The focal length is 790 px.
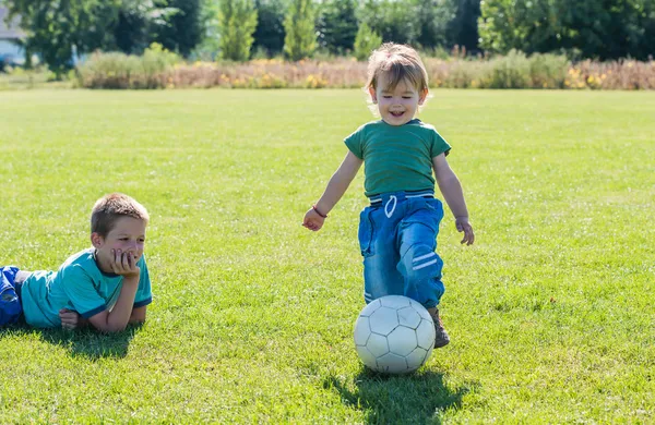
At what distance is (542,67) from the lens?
1312 inches

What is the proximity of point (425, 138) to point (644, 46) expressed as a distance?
44230 mm

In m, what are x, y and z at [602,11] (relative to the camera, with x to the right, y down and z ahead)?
(15.19, -11.14, 43.84)

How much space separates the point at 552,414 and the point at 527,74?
104 feet

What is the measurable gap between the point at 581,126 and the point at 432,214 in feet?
44.3

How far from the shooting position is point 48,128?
17422 mm

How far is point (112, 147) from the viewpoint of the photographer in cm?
1373

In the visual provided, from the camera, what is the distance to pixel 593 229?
7.30 m

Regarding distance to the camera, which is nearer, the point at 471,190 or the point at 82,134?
the point at 471,190

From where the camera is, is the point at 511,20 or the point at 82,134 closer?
the point at 82,134

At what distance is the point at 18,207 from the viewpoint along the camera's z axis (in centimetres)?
860

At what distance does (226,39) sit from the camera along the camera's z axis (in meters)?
46.3

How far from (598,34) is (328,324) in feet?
143

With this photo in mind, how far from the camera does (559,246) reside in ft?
21.8

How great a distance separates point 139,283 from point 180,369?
921mm

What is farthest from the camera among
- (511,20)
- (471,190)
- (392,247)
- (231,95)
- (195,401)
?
(511,20)

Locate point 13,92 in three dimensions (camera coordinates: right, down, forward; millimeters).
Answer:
(-14020, -5388, 35406)

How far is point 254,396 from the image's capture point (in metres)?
3.71

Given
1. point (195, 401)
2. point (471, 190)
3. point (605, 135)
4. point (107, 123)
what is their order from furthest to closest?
point (107, 123) → point (605, 135) → point (471, 190) → point (195, 401)

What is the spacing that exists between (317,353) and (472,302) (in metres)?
1.33

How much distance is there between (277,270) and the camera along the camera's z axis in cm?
602

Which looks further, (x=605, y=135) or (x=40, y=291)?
(x=605, y=135)

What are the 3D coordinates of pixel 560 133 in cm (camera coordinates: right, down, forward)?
(458, -156, 1559)
